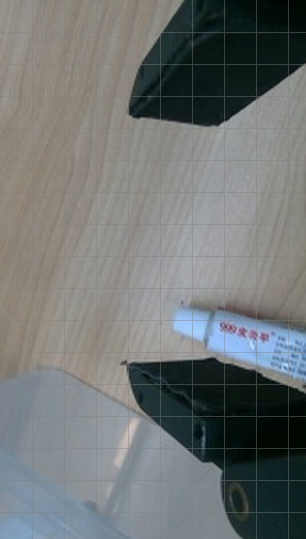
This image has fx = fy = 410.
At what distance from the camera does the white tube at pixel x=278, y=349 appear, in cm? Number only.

18.1

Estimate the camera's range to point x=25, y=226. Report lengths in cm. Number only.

24.3

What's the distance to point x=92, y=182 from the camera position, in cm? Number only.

22.9

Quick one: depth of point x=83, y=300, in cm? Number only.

23.0

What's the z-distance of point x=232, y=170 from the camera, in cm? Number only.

20.4

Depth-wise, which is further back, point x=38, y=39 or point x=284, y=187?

point x=38, y=39

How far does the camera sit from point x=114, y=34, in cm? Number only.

22.4

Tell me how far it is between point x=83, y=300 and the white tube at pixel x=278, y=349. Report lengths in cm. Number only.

10.9

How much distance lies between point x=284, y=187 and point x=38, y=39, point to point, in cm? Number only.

16.9

